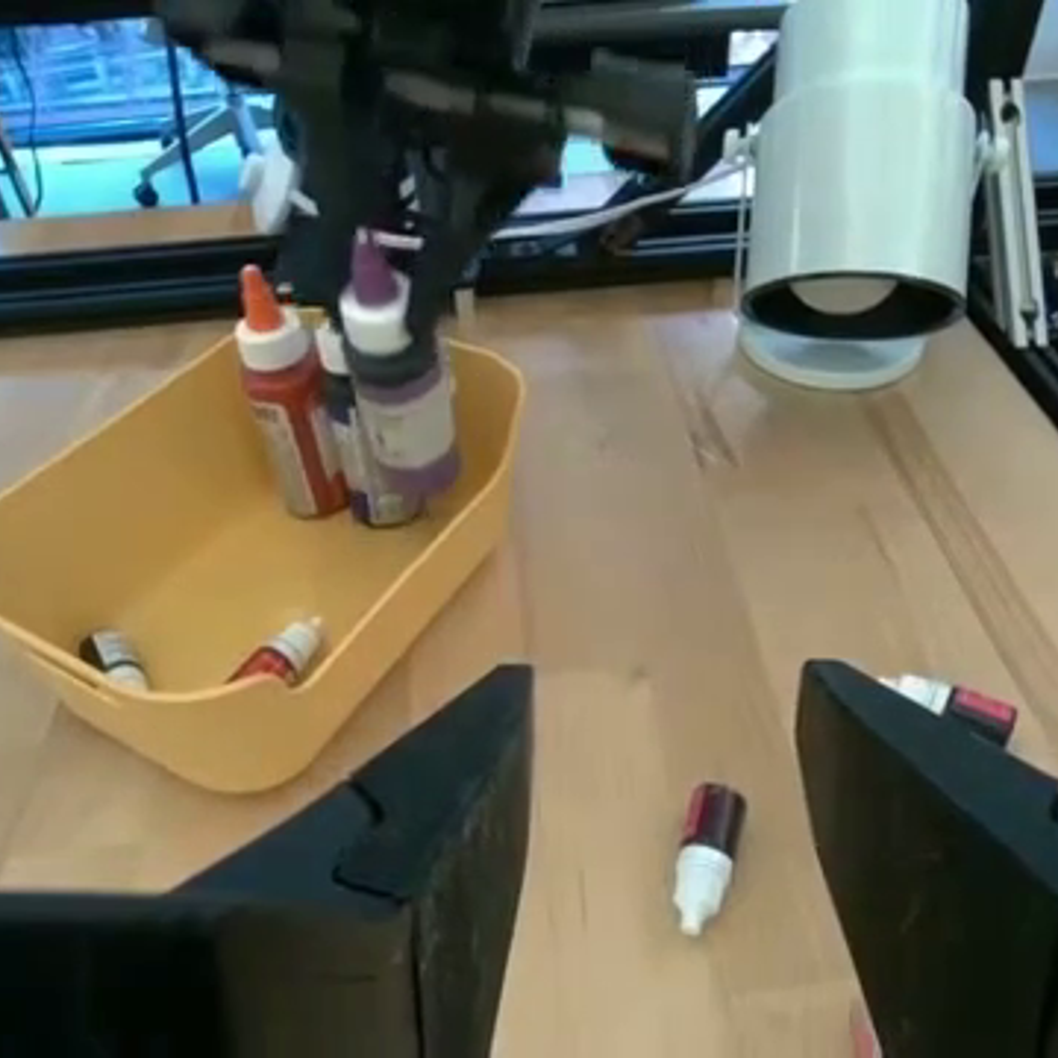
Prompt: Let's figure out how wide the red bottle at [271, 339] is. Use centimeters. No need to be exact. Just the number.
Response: 3

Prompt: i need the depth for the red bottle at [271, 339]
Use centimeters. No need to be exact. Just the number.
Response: 38

